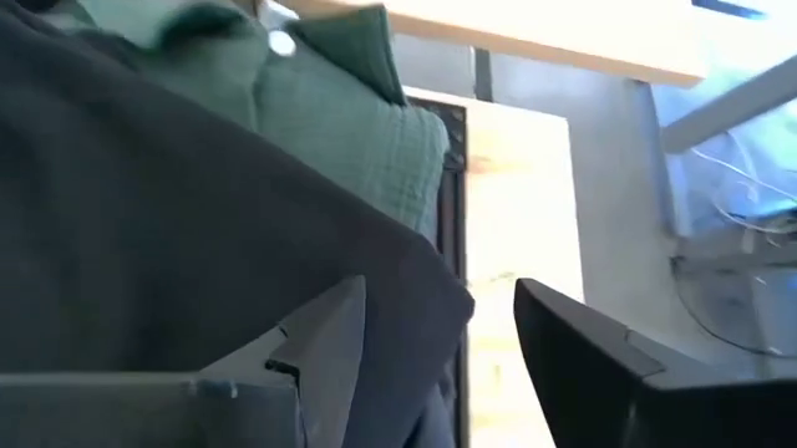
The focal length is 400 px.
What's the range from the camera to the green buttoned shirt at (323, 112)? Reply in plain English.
The distance between the lens and the green buttoned shirt at (323, 112) is 18.0 centimeters.
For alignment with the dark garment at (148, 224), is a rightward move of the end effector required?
No
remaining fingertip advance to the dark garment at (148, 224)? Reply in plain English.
The fingertips would come level with the dark garment at (148, 224) after a forward move of 2.8 centimeters.
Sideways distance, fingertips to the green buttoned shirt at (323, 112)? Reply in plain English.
To be in line with the green buttoned shirt at (323, 112), the fingertips should slide 4.5 centimeters left.
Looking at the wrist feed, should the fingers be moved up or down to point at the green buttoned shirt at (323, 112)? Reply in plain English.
Aiming the end effector at the green buttoned shirt at (323, 112) requires, in the camera image, a move up.
